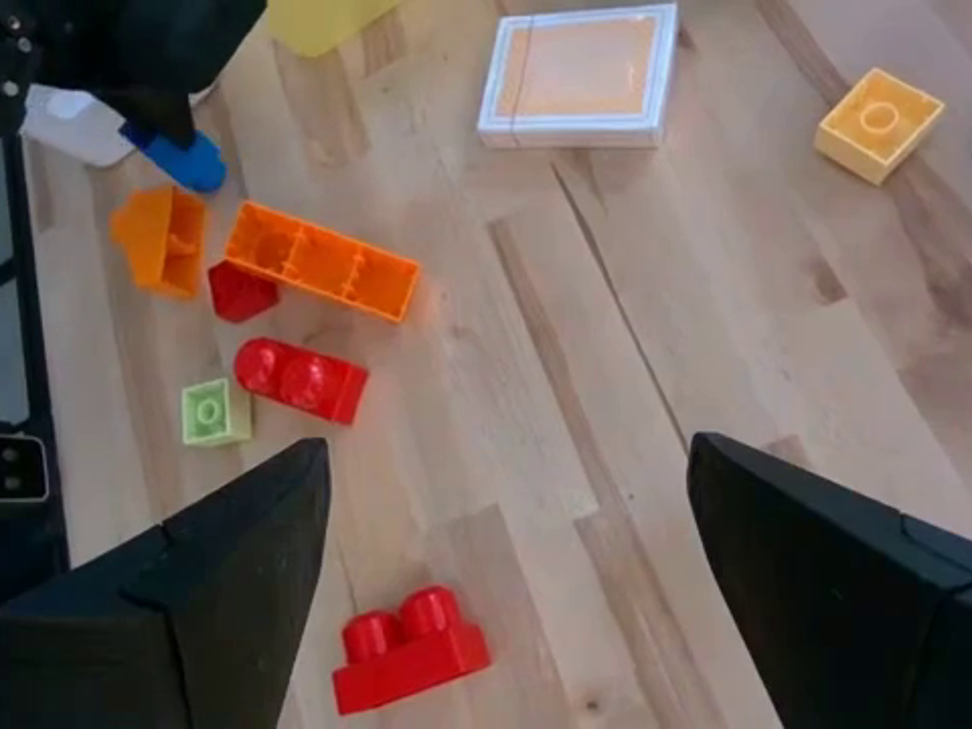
Should the TCP slide left or right to align with the long orange block seen at (282, 250)?
[A] left
[B] right
[A]
how far to the red block seen at (416, 651) from the fingertips
[A] 0.201 metres
[B] 0.100 metres
[A]
distance left right from fingers to the green block seen at (213, 401)?
[A] right by 0.146 metres
[B] left by 0.146 metres
[B]
State the gripper-frame displacement from the fingertips to the yellow block seen at (879, 122).
[A] right by 0.158 metres; down by 0.053 metres; forward by 0.186 metres
[B] right by 0.158 metres; up by 0.053 metres; forward by 0.186 metres
[C] left by 0.158 metres; up by 0.053 metres; forward by 0.186 metres
[D] left by 0.158 metres; down by 0.053 metres; forward by 0.186 metres
[B]
How far should the end effector advance along its axis to be level with the green block seen at (213, 401)?
[A] 0.234 metres
[B] 0.050 metres
[C] 0.023 metres
[D] 0.108 metres
[A]
What is the remaining forward travel for the fingers to reach the long orange block seen at (282, 250)?
[A] 0.138 metres
[B] 0.247 metres
[B]
